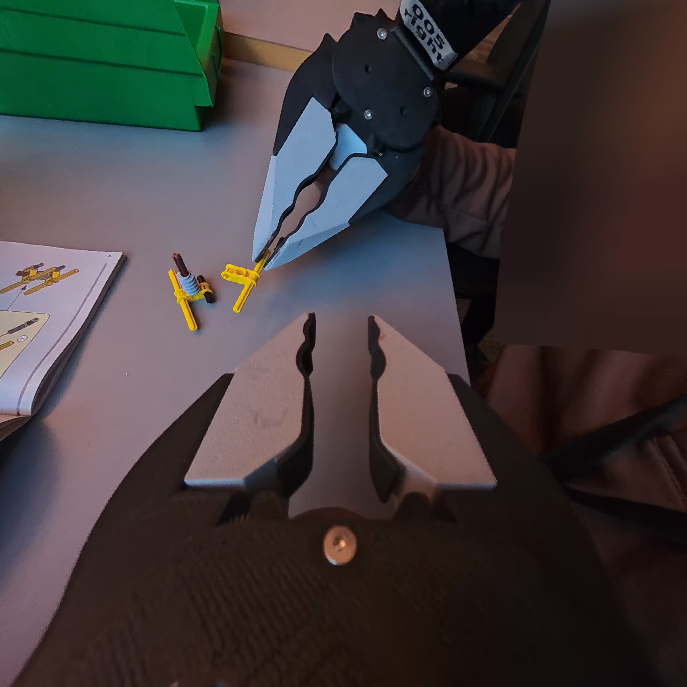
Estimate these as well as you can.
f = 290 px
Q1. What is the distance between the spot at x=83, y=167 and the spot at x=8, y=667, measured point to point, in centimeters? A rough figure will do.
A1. 33 centimeters

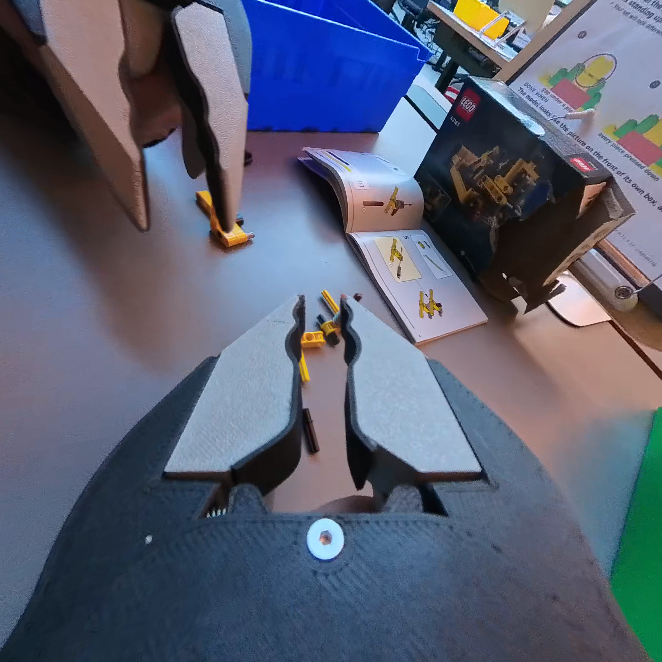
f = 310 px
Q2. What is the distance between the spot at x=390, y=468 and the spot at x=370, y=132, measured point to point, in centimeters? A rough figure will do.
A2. 48 centimeters

